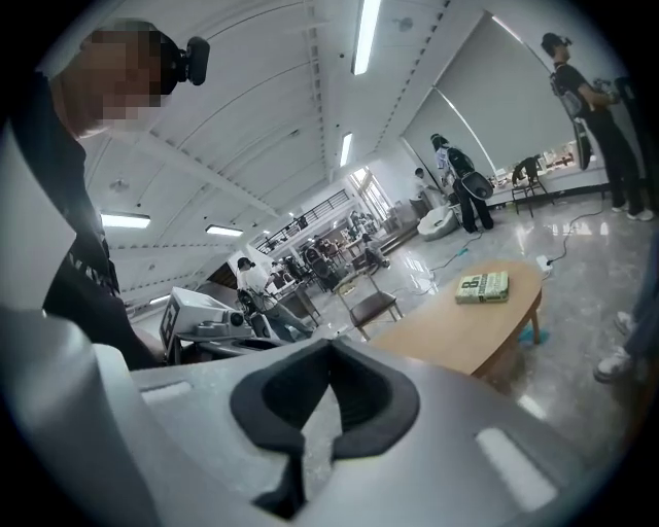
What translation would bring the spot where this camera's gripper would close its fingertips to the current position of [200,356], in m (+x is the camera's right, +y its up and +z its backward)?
(-0.123, -0.043, -0.006)

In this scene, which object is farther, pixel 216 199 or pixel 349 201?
pixel 349 201

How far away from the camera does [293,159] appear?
277.7 cm

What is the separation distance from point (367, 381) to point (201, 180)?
2858mm

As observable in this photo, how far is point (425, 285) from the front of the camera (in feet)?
5.787

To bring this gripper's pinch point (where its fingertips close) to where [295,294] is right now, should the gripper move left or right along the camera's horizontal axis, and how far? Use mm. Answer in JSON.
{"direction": "left", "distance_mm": 598}

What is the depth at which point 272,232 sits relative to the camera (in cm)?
470.3

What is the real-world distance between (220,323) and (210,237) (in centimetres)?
432.9

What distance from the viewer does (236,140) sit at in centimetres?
157.1

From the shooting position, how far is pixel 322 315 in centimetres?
290.9

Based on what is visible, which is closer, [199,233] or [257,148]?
[257,148]

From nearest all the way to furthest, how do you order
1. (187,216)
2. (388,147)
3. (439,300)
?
(439,300)
(187,216)
(388,147)

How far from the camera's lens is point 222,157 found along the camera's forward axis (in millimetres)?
1689

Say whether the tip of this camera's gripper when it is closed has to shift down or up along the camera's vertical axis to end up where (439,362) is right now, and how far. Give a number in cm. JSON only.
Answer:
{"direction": "down", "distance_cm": 32.5}

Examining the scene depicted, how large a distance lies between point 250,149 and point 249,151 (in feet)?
0.119

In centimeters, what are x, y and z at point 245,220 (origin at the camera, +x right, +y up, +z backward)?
(-228.9, 107.7, -382.5)

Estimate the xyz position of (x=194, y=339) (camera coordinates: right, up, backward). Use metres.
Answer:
(-0.141, -0.082, -0.120)

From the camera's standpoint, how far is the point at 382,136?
367.1 cm

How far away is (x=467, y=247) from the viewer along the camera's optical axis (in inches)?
70.44

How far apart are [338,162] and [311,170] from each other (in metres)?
0.706

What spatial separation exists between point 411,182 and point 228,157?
4544mm

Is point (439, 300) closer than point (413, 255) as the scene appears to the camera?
Yes

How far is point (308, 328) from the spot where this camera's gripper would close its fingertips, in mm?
2653

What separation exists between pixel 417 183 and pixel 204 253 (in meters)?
6.275

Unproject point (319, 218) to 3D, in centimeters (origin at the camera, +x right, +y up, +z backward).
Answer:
(-32.3, 129.1, -467.3)

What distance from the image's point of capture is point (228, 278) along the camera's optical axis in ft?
15.684

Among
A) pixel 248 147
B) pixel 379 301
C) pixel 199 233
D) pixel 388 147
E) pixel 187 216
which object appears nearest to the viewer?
pixel 379 301
